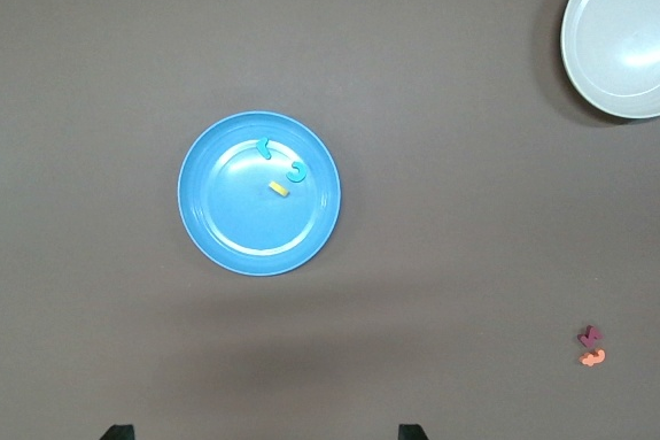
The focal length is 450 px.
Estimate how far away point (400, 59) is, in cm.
53.2
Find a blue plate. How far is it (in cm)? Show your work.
Pixel: (258, 180)
Opposite edges: (259, 112), (259, 275)
Size in the image = 275 − 112 = 163 px
Physical size ≈ 19.7 cm
Distance = focal length × physical size ÷ size in the image = 450 × 19.7 ÷ 163 = 54.4 cm
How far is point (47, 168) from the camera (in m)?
0.558
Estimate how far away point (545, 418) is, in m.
0.613
